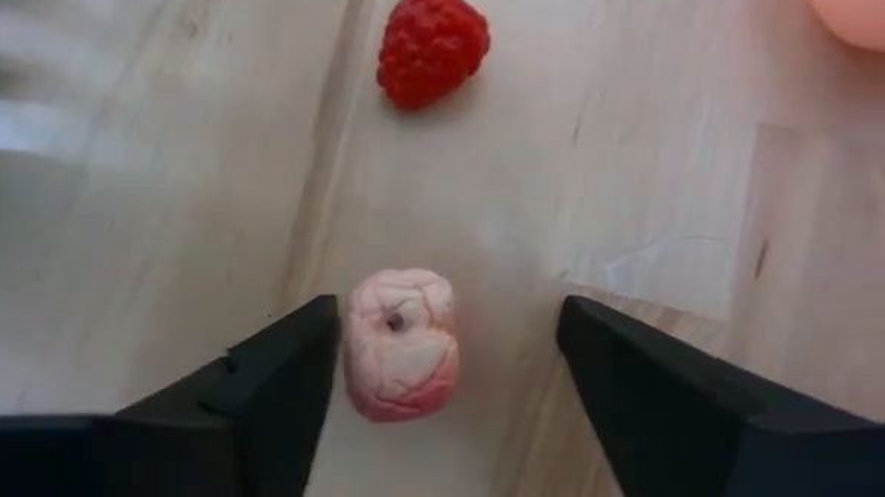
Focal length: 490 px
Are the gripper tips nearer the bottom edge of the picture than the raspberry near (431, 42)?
yes

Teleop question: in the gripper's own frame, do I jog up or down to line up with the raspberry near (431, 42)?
up

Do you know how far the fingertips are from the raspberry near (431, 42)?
approximately 6.1 centimeters

